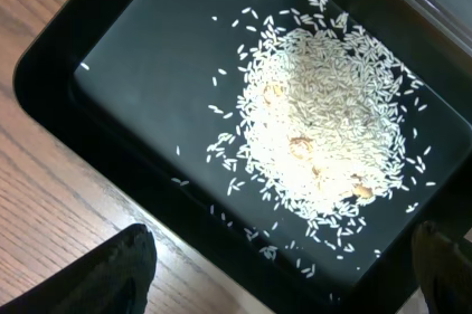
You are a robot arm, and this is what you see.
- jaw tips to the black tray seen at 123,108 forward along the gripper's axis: 15 cm
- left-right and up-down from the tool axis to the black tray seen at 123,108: 11 cm to the left and 3 cm down
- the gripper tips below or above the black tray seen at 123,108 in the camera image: below
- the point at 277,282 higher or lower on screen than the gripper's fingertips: lower
